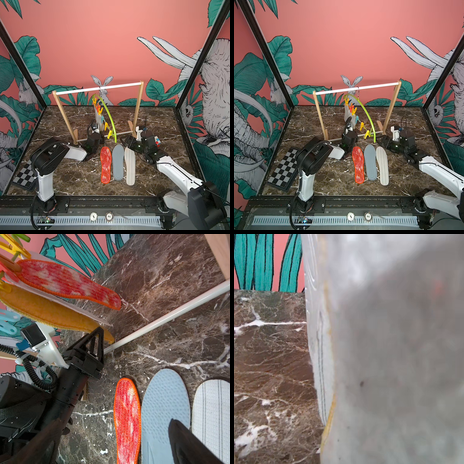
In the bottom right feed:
nearer to lens (point (273, 255) / point (305, 410)) - Point (305, 410).
depth at point (268, 349) - 10.5 inches.
depth at point (287, 331) - 11.5 inches.
